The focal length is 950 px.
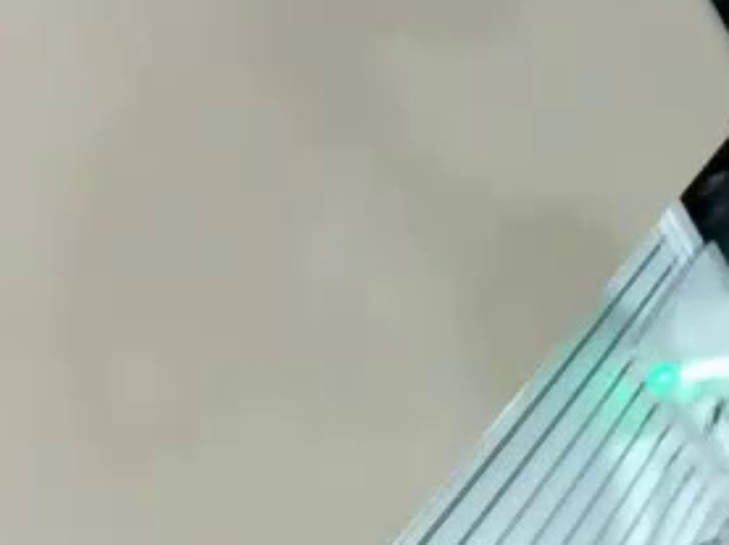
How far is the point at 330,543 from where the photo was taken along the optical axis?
548 millimetres

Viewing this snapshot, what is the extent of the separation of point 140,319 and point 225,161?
0.12 m

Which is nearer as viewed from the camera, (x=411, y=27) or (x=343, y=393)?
(x=343, y=393)

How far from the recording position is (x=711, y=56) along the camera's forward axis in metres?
1.00

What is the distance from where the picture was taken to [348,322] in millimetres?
600

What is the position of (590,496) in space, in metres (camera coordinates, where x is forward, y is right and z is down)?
(0.895, 0.219, 0.218)

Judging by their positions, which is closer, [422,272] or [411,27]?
[422,272]

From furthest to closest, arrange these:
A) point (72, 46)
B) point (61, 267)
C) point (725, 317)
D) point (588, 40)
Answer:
1. point (725, 317)
2. point (588, 40)
3. point (72, 46)
4. point (61, 267)

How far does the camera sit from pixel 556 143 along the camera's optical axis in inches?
30.70

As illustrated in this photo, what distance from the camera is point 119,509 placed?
47.7cm

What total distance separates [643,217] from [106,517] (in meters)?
0.56

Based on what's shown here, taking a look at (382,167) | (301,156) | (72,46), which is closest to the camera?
(72,46)

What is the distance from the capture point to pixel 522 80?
0.77 m

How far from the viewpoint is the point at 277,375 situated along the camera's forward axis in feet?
1.83

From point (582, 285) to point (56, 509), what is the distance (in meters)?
0.46

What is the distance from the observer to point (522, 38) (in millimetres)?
787

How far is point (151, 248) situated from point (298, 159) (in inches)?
4.95

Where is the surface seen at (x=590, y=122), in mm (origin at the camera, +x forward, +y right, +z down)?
(819, 197, -134)

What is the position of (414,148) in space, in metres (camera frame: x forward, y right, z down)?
(0.676, 0.035, -0.088)

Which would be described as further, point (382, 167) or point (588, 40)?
point (588, 40)

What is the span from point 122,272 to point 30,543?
0.15 meters

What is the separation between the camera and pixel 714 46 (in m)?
1.01

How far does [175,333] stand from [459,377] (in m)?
0.21
